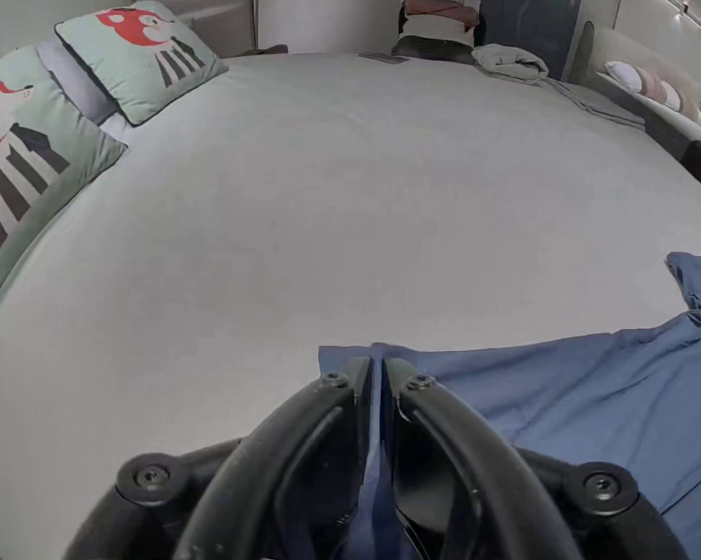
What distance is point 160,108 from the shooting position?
0.536m

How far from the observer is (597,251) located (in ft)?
0.872

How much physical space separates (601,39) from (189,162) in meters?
3.066

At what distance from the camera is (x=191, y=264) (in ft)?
0.882

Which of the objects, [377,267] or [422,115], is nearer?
[377,267]

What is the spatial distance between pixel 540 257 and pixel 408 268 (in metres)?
0.141

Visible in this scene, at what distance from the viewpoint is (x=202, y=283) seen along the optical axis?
0.841ft

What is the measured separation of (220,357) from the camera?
0.215m

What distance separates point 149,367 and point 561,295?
364mm

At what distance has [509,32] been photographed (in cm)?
164.4

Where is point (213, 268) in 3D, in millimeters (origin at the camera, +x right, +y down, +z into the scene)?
(-129, -8, 267)

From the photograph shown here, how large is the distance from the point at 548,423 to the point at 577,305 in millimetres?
126

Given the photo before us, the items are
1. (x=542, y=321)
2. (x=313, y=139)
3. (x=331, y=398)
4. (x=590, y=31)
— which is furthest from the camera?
(x=590, y=31)

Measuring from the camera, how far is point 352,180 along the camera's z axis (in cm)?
34.5

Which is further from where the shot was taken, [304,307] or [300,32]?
[300,32]

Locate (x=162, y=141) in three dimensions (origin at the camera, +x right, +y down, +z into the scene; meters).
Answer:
(-0.347, -0.232, 0.438)

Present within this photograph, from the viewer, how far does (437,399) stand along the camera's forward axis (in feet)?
0.266

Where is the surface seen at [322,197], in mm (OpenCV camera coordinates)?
(-32, -91, 325)

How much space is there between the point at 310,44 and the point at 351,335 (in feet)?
8.246

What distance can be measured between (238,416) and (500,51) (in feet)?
3.548

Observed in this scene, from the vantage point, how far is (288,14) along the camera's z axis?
5.445ft

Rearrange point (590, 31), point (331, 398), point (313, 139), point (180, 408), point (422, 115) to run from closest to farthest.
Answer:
point (331, 398)
point (180, 408)
point (313, 139)
point (422, 115)
point (590, 31)

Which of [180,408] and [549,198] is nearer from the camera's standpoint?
[180,408]
